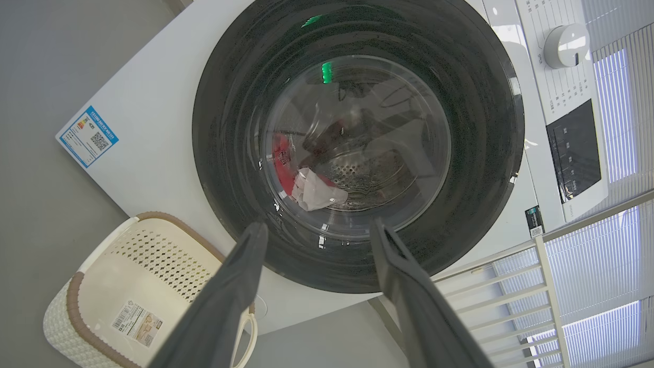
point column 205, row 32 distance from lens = 33 cm
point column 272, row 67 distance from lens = 33 cm
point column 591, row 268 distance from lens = 136 cm
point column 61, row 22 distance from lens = 52 cm
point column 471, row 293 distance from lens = 139 cm
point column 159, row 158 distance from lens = 42 cm
